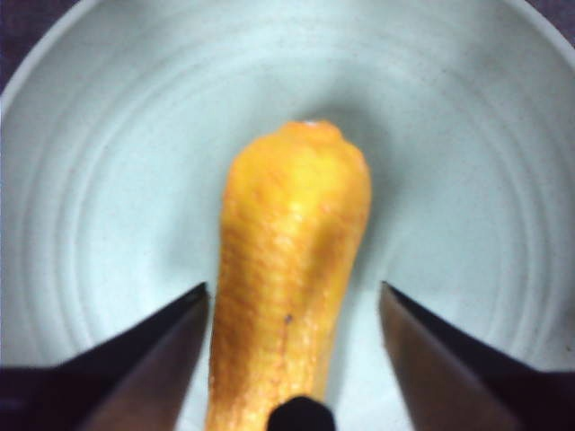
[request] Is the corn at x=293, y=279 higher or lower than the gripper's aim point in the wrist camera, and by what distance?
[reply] 1.9 cm up
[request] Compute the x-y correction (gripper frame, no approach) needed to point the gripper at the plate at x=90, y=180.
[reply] 6.8 cm left, then 3.4 cm up
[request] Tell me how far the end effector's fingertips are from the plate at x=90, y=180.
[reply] 7.8 cm
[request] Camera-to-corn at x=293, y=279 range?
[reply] 10.4 cm
